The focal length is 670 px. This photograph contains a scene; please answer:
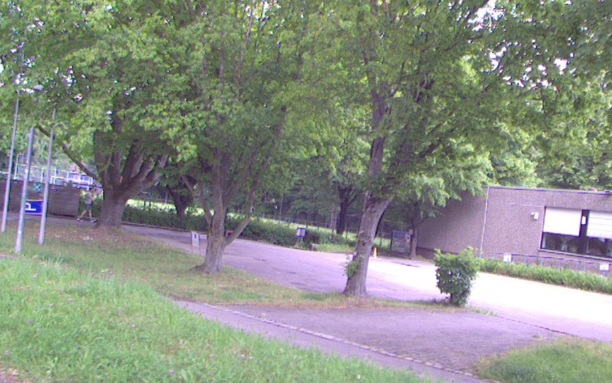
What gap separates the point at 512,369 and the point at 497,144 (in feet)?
11.5

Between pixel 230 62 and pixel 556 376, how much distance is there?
12.0m

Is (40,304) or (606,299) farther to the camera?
(606,299)

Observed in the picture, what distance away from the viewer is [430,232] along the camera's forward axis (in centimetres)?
4023

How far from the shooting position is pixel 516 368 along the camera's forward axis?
9.83 m

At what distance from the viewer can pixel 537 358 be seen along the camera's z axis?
10.8m

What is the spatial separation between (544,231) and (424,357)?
24.8 meters

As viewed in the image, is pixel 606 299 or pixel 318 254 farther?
pixel 318 254

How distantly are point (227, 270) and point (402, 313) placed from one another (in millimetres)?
6098

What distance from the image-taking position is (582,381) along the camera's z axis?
373 inches

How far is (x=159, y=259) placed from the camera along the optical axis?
19828mm

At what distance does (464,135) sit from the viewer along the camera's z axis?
1297 cm

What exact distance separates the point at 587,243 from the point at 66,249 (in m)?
23.1

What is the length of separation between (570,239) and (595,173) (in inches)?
1150

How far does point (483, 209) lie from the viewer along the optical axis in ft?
121

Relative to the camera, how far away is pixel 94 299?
6590mm

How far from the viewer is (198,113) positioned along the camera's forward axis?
17991mm

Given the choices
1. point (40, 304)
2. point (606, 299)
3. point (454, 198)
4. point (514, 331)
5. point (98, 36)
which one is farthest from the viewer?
point (454, 198)

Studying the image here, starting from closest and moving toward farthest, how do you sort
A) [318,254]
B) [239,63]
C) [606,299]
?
[239,63] < [606,299] < [318,254]

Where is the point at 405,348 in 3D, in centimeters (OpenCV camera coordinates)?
(168, 255, 1106)

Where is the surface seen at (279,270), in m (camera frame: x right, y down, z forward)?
(-0.85, 2.56, 22.36)

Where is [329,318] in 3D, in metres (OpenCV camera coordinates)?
(0.48, 2.43, 13.16)

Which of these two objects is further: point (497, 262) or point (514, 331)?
point (497, 262)
